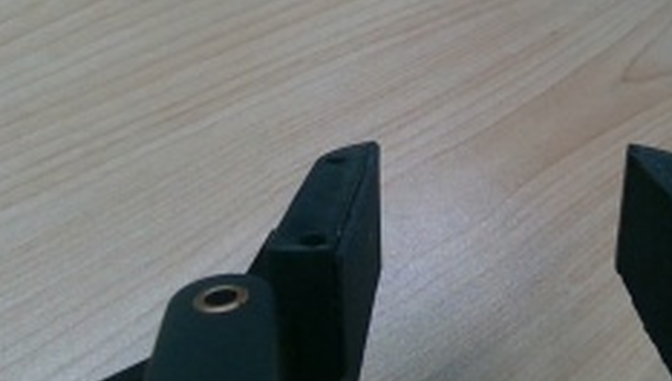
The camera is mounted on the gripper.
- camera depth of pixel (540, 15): 0.196 m
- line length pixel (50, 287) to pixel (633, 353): 0.126 m
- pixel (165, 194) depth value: 0.159 m
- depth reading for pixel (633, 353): 0.130 m
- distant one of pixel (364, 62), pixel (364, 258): Pixel (364, 62)
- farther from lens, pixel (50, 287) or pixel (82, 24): Pixel (82, 24)
